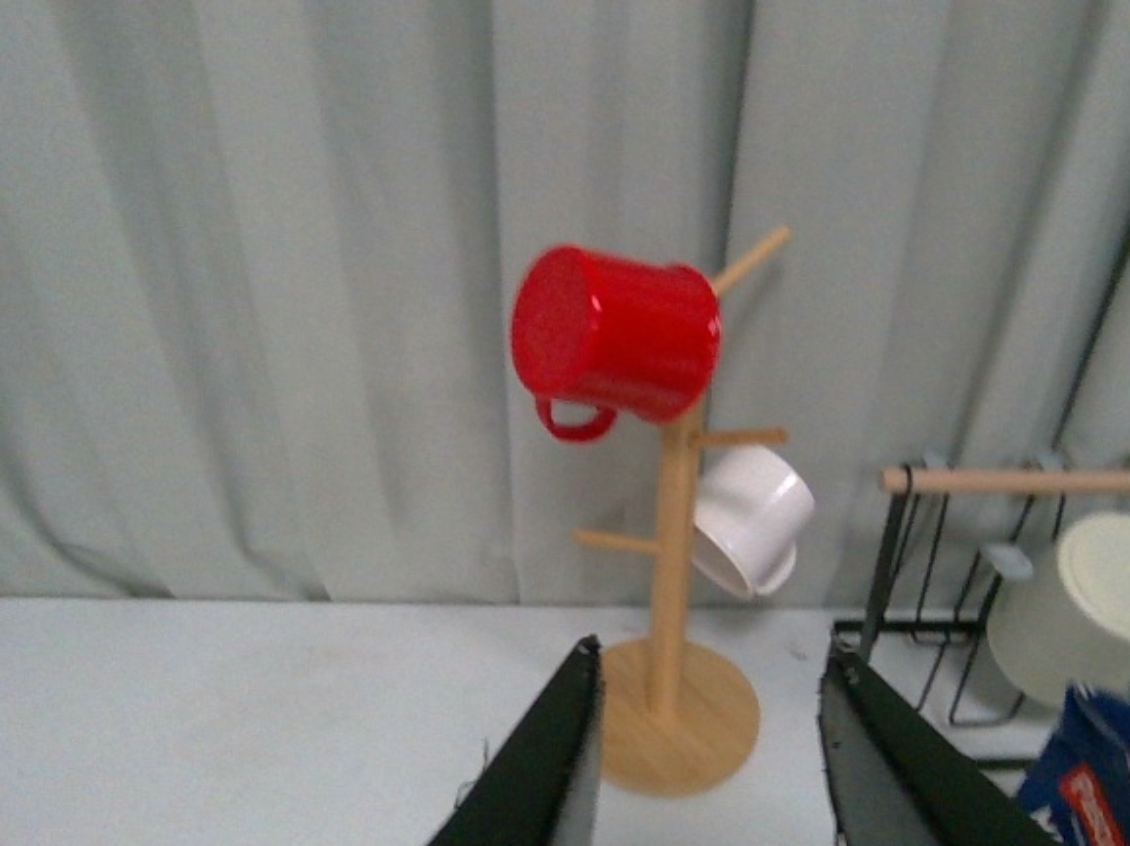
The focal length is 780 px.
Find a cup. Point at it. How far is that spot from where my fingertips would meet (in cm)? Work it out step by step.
Where the fingertips would meet: at (694, 645), depth ≈ 10.2 cm
Cup: at (614, 333), depth ≈ 30.6 cm
Ahead = object depth − fingertip depth = 30.6 − 10.2 = 20.4 cm
Right of the fingertips ≈ -1.3 cm
Down from the fingertips ≈ -7.9 cm
Straight-line distance = √(ahead² + right² + down²) = √(20.4² + (-1.3)² + (-7.9)²) = 21.9 cm
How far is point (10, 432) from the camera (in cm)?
48.8
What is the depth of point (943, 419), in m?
0.497
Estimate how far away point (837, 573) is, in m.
0.568
